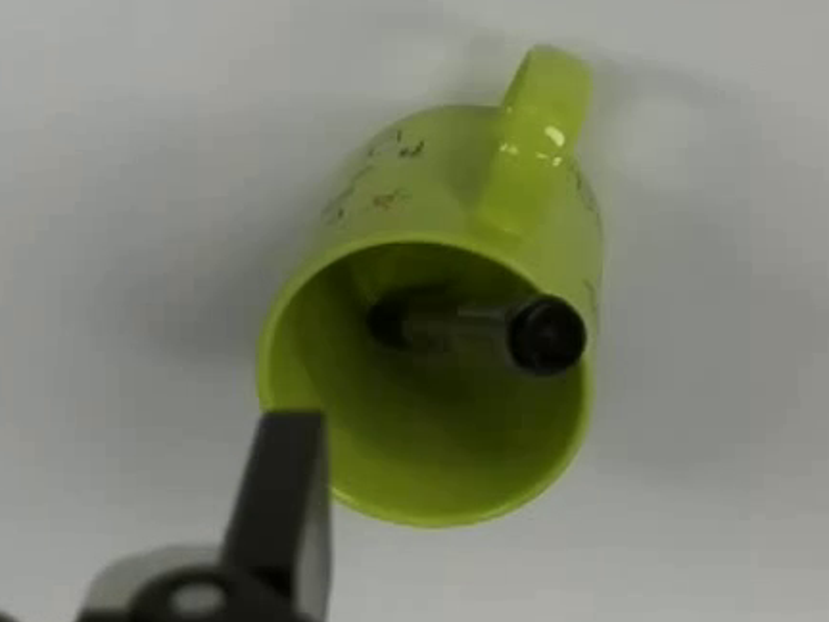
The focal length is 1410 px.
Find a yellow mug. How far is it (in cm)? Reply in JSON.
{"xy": [455, 219], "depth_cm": 34.2}
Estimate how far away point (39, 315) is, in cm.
47.6
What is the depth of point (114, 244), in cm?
45.8
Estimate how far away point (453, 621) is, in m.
0.514
